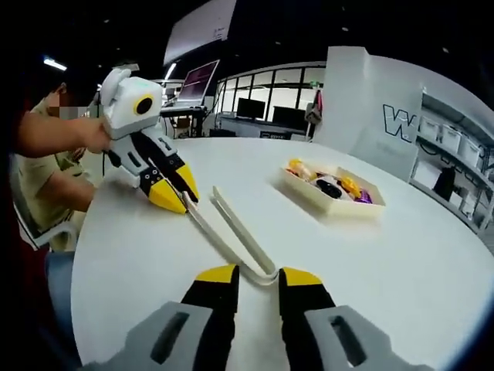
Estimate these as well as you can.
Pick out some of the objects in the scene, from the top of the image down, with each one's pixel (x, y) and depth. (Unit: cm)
black computer monitor: [252, 109]; 268.6 cm
black computer monitor: [292, 118]; 316.8 cm
wrapped candy: [297, 167]; 30.8 cm
wrapped candy: [350, 185]; 25.4 cm
wrapped candy: [365, 197]; 25.0 cm
white tray: [330, 205]; 20.4 cm

